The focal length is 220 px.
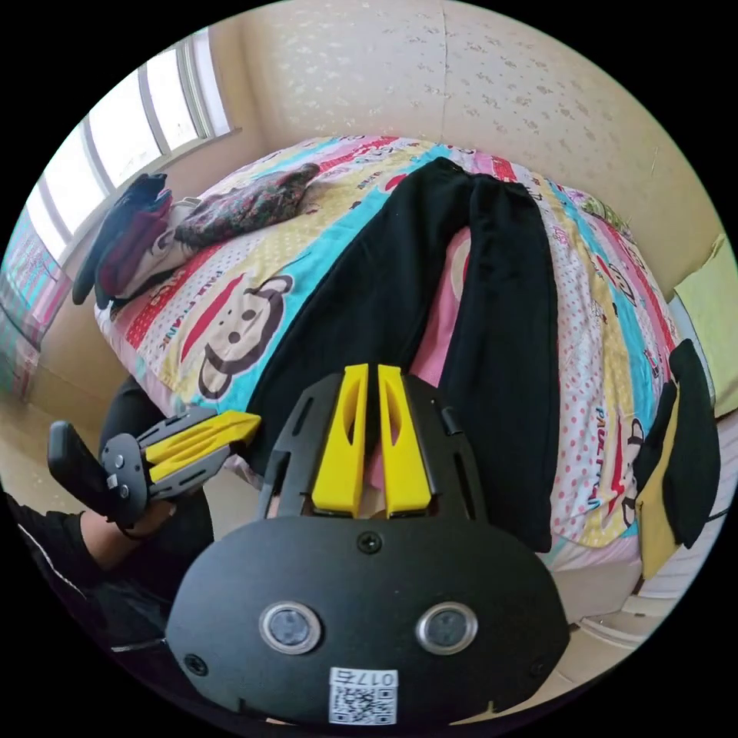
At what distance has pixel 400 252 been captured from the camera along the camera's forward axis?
30.8 cm

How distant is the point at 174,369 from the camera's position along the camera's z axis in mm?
254

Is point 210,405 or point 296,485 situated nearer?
point 296,485

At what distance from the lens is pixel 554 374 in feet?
0.682

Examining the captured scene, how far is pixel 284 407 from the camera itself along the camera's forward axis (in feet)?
0.658

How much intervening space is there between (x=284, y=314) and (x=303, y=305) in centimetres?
3.6

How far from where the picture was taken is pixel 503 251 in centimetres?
31.3

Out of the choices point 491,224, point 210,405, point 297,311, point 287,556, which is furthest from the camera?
point 491,224

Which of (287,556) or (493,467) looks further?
(493,467)

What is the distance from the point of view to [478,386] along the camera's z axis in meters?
0.197

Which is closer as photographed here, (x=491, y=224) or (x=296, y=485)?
(x=296, y=485)

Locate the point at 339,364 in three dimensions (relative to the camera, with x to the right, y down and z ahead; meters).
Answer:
(-0.028, -0.013, 0.220)

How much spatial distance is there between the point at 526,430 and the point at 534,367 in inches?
3.28

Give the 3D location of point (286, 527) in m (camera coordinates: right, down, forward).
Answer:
(-0.021, 0.040, 0.046)

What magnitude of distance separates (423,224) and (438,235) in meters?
0.036

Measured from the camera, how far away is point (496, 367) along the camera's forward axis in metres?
0.210

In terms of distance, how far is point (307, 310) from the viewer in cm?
24.5

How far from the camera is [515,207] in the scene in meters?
0.382

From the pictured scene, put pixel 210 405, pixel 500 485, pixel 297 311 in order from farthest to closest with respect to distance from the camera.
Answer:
pixel 297 311 > pixel 210 405 > pixel 500 485

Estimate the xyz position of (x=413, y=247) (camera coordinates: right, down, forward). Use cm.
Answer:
(7.8, -21.5, 31.8)

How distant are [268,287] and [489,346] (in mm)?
316

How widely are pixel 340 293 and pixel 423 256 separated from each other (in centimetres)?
16.5

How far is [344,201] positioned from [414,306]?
1.235 feet
